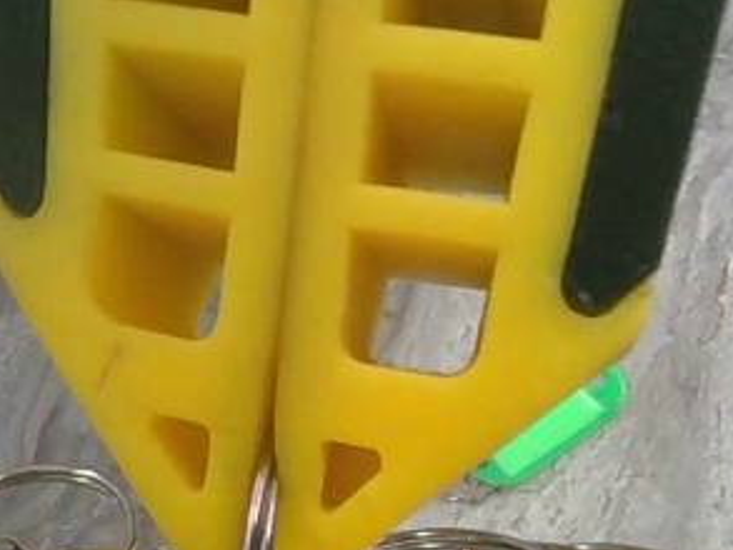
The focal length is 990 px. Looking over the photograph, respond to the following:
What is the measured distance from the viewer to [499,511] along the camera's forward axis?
25.3 cm

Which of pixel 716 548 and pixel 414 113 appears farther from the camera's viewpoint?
pixel 716 548

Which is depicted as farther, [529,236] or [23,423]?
[23,423]

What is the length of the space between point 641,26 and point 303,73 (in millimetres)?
22

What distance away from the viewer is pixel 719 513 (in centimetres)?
24.3

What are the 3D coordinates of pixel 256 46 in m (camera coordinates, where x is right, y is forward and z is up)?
(-0.008, 0.067, 0.016)

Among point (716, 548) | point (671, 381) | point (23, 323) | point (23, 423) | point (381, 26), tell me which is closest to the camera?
point (381, 26)

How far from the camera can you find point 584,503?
0.823 feet

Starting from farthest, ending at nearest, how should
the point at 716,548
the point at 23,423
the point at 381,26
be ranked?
the point at 23,423 > the point at 716,548 > the point at 381,26

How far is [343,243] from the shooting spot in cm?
7.0

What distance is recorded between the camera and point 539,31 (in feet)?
0.242

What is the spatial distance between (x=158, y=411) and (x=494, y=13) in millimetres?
40

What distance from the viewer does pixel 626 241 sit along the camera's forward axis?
0.220 feet

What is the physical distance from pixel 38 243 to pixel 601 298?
0.041 m

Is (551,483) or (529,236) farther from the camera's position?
(551,483)

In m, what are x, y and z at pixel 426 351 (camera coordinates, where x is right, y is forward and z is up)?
(0.017, 0.288, -0.022)

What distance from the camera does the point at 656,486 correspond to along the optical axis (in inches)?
9.82

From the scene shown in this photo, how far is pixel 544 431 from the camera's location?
0.851 feet

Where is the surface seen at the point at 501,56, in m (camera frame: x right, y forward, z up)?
(0.009, 0.066, 0.014)

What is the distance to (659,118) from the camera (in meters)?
0.065

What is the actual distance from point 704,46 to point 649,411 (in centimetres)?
21.1
